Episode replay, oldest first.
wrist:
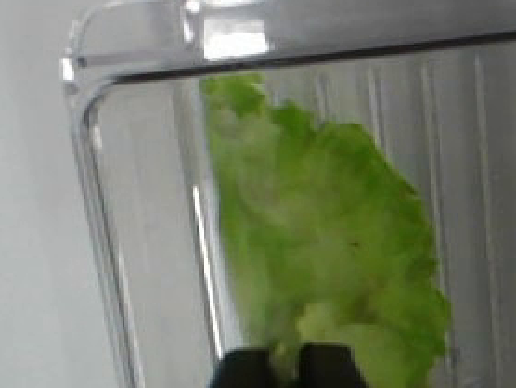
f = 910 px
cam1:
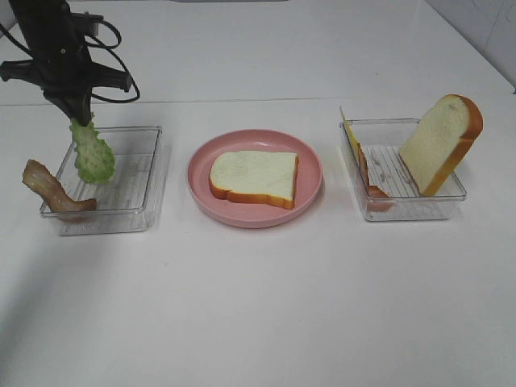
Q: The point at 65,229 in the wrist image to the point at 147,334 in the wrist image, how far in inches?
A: Somewhere around 1.2 in.
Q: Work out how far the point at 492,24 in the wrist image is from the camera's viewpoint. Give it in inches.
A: About 7.2 in.
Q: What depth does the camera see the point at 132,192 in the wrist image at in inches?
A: The camera is 7.9 in from the point at 132,192 in the wrist image.
